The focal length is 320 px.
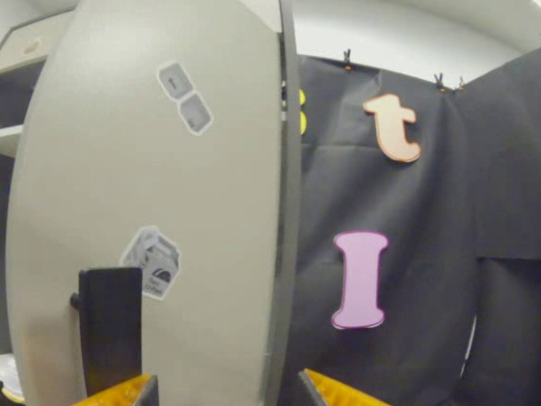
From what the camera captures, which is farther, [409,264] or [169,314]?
[409,264]

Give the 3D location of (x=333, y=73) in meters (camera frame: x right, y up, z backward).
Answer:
(0.237, 0.525, -0.996)

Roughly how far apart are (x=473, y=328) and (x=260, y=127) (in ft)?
3.447

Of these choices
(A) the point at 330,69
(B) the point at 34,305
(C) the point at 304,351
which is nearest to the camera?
(B) the point at 34,305

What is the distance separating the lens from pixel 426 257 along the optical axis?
0.876m

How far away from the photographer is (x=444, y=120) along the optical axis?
0.969 metres

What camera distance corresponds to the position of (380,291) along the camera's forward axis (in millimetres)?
850

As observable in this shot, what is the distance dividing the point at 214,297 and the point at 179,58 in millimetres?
289

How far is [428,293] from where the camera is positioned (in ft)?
2.808

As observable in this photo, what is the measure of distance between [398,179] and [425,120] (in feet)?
0.983

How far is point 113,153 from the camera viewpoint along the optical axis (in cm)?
24.6

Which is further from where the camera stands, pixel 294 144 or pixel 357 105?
pixel 357 105

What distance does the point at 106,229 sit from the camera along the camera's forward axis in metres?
0.235

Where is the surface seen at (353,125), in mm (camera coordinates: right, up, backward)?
(274, 291, -957)

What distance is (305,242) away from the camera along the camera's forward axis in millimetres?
864

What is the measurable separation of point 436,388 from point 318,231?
30.97 inches

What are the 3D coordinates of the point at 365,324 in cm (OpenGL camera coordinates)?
(30.0, -39.1, -82.3)

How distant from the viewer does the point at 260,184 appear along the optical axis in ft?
1.086

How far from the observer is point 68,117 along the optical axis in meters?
0.221

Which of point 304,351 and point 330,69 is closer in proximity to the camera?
point 304,351

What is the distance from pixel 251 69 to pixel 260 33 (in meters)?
0.080

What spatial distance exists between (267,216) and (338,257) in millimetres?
591

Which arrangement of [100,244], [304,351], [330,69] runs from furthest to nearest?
1. [330,69]
2. [304,351]
3. [100,244]
